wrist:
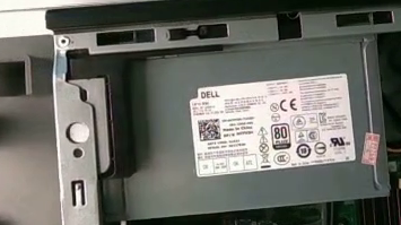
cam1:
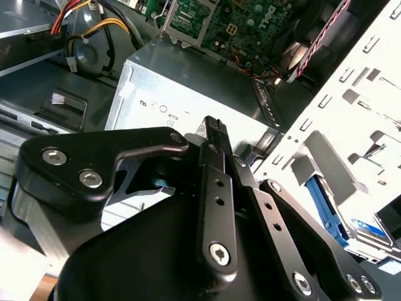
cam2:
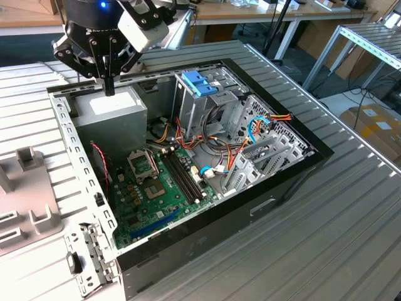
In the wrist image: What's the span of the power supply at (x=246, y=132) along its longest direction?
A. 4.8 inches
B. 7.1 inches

A

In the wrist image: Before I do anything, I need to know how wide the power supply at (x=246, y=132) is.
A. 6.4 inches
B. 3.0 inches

B

